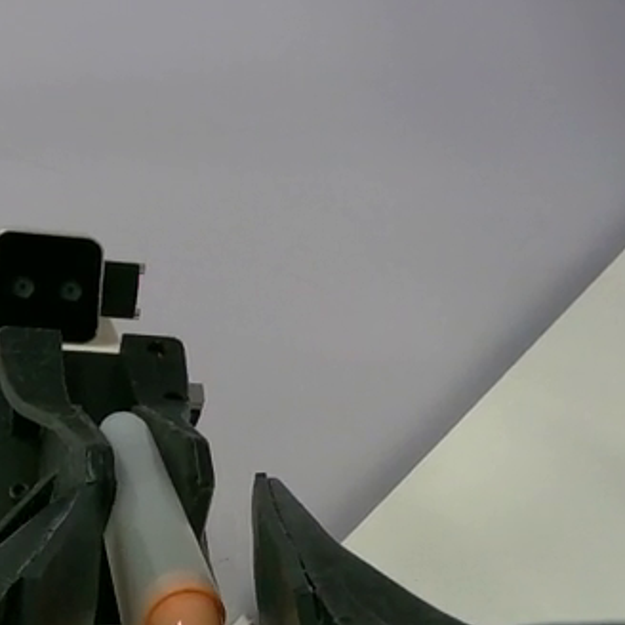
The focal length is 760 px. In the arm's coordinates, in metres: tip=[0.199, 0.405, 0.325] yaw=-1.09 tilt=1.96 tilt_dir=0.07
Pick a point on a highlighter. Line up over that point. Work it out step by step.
Highlighter: pixel (170, 606)
Where the gripper would land: (175, 499)
Offset right in the image ≈ -0.003 m
Offset up in the image ≈ -0.031 m
Image right, in the arm's axes = (cos(yaw), sin(yaw)) = (cos(-1.09), sin(-1.09)) = (0.462, -0.887)
Image up, in the arm's axes = (-sin(yaw), cos(yaw)) = (0.887, 0.462)
Move = offset right · image right + offset up · image up = -0.003 · (0.462, -0.887) + (-0.031) · (0.887, 0.462) = (-0.029, -0.012) m
New position = tip + move = (0.199, 0.405) + (-0.029, -0.012) = (0.170, 0.393) m
Length of the move = √((-0.029)² + (-0.012)²) = 0.031 m
Lined up before moving (within 0.02 m)? 0.031 ≥ 0.02, so no
